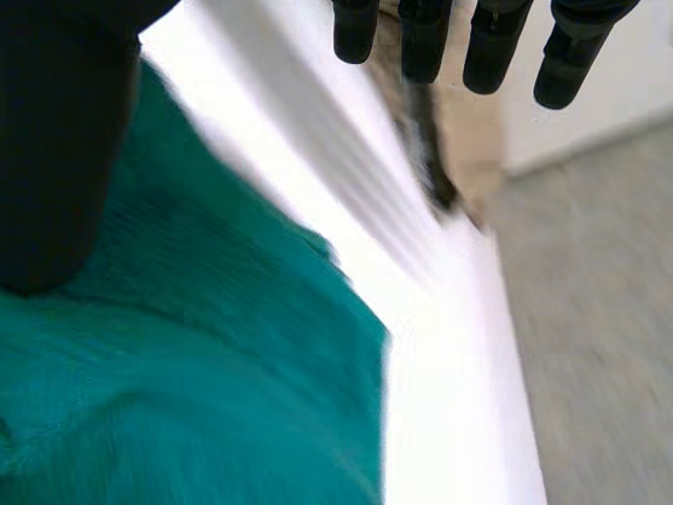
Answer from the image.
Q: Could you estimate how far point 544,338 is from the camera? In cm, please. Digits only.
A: 67.5
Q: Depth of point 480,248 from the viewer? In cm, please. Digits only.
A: 66.5
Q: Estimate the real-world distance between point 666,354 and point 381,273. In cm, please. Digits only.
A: 45.3
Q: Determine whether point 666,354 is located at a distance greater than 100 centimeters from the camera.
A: No.
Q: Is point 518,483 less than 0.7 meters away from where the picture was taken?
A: Yes.
